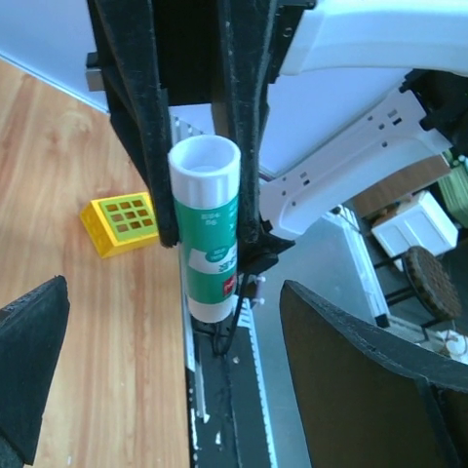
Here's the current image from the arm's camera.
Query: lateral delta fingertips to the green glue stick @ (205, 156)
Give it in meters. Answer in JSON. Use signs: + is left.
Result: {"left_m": -0.009}
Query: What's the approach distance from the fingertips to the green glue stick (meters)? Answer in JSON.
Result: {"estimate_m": 0.012}
